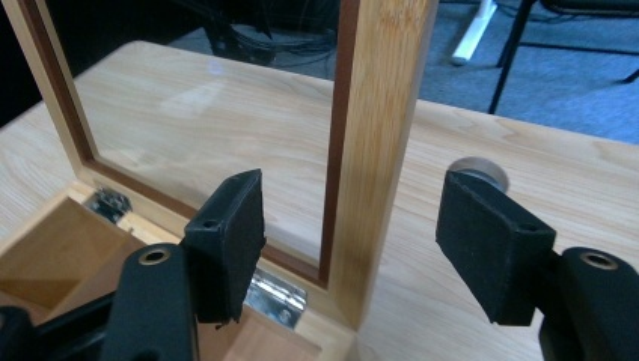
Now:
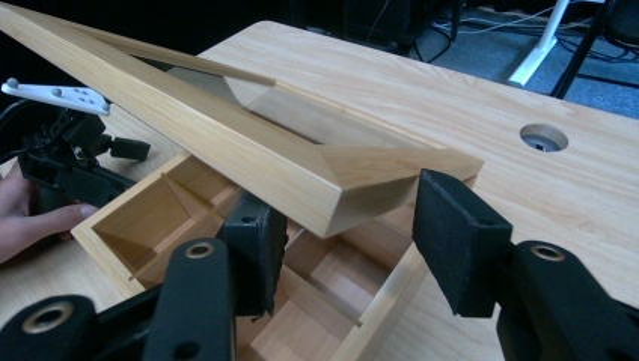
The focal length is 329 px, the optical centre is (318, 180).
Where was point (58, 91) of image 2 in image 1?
out of view
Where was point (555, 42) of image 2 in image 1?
[495, 9]
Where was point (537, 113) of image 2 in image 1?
[467, 140]
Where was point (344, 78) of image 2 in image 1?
[223, 117]
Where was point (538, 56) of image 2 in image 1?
[480, 26]
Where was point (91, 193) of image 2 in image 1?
out of view
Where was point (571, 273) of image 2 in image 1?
on the gripper
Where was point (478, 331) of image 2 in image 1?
out of view
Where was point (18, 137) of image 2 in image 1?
out of view
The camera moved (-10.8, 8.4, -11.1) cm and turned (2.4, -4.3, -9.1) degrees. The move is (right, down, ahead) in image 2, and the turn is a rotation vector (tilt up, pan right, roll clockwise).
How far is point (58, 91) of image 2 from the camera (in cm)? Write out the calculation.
Match in image 1: out of view, so can't triangulate
Estimated depth ≈ 26.6 cm
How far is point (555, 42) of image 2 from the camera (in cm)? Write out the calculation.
Match in image 1: (495, 9)
Lens distortion: small
Corrected for the turn = (495, 9) rotated by (-2.4, 4.3, 9.1) degrees = (549, 51)
Parallax in y = 51 - 42 = 9 px, too small to triangulate
Estimated depth ≈ 154.0 cm
